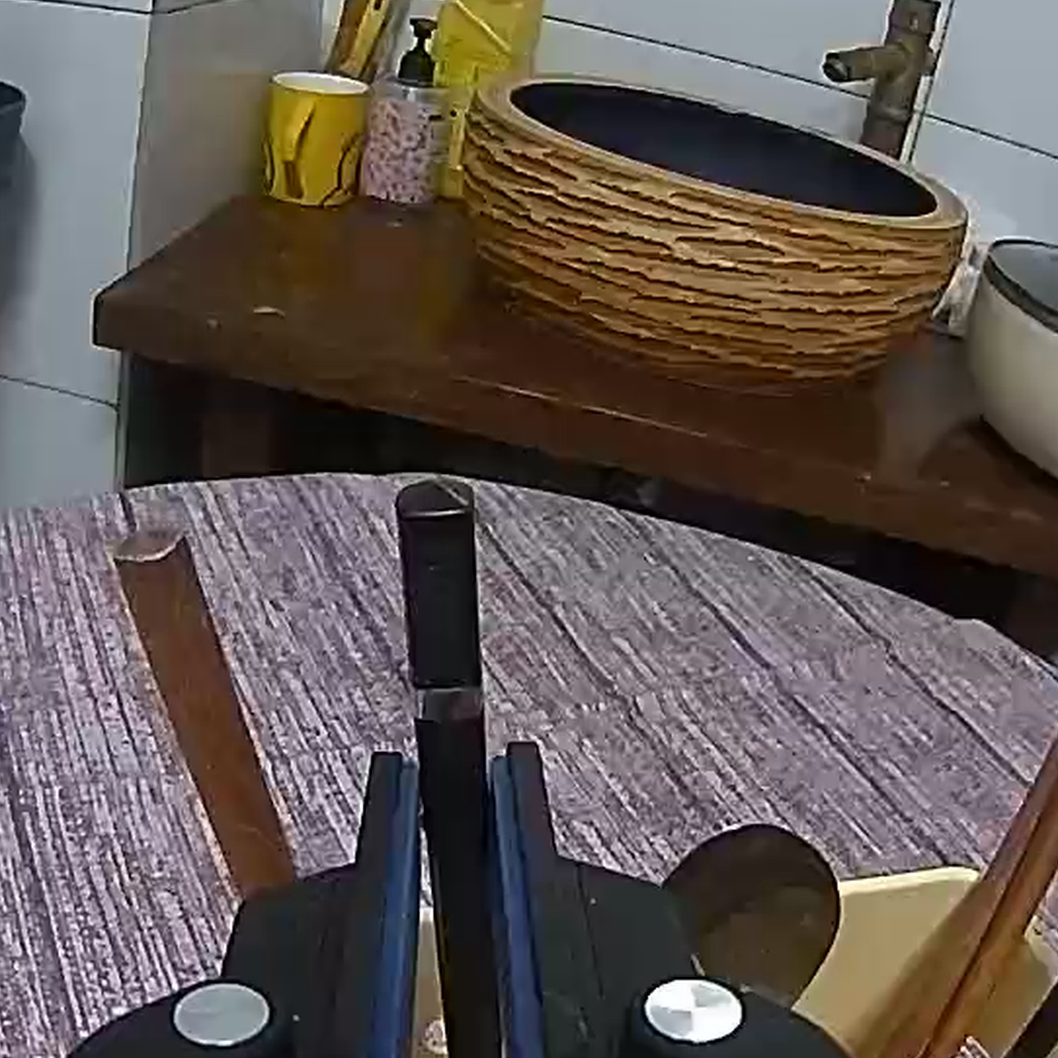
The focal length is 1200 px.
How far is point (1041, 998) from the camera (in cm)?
18.6
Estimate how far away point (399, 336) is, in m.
0.792
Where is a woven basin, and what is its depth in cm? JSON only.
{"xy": [715, 243], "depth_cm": 71.8}
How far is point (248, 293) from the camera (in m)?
0.820
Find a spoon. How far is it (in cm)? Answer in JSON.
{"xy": [758, 895], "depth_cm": 17.0}
